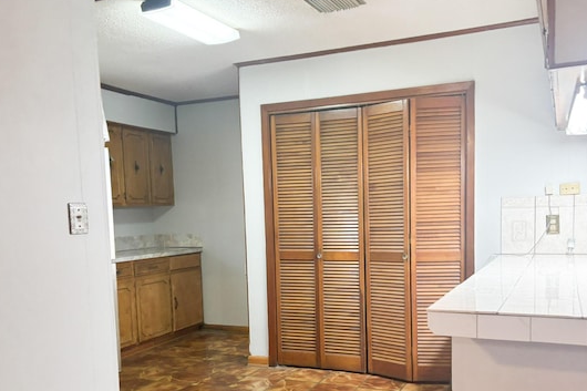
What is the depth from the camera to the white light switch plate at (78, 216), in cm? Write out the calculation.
Opposite edges: (76, 202), (79, 235)
True span across the view ≈ 11.7 cm
Span in the image = √((79 - 76)² + (235 - 202)²) = 33 px
Focal length ≈ 530 px
Distance from the camera = focal length × true span / span in the image = 530 × 11.7 / 33 = 187.9 cm
